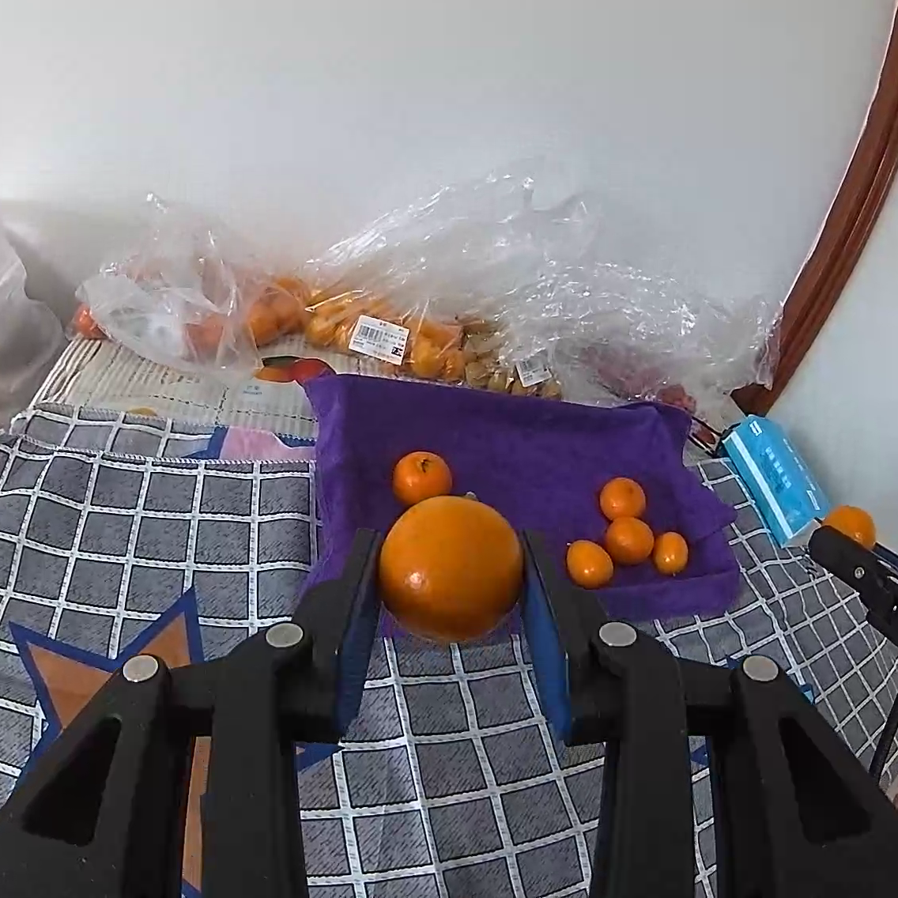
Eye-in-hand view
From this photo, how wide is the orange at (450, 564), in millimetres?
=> Around 31 millimetres
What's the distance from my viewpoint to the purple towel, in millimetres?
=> Around 433 millimetres
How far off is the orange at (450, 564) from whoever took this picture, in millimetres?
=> Around 96 millimetres
